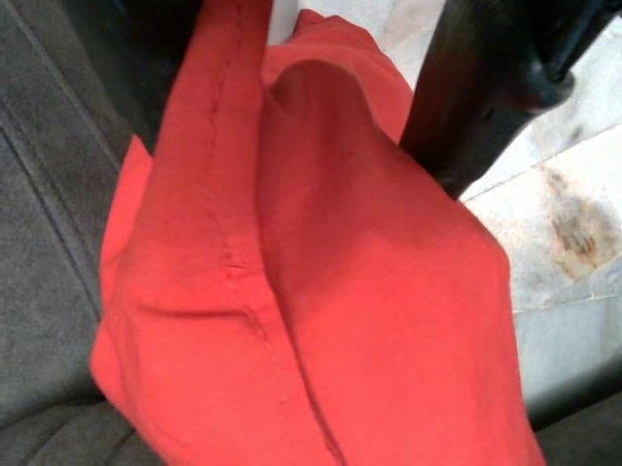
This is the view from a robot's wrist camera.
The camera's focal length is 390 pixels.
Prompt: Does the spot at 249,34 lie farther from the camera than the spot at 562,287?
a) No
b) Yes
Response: a

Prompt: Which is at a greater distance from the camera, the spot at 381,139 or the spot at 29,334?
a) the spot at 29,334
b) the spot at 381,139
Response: a

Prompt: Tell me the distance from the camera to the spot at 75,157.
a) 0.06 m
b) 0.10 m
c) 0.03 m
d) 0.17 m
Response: d

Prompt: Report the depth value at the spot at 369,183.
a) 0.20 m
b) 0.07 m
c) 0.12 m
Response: b

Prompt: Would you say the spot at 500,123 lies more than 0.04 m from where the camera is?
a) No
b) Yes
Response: b

